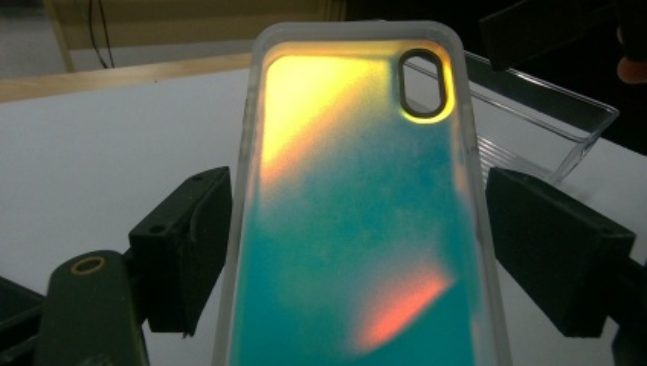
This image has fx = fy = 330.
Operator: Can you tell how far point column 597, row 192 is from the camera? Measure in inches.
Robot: 11.7 in.
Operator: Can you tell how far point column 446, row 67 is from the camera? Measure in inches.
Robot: 4.0 in.
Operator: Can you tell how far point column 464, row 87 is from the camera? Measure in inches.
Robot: 3.9 in.
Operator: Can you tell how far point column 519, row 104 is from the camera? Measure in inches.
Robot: 12.1 in.
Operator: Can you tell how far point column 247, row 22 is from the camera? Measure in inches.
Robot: 62.4 in.
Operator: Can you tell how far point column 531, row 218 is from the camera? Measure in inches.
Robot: 3.1 in.
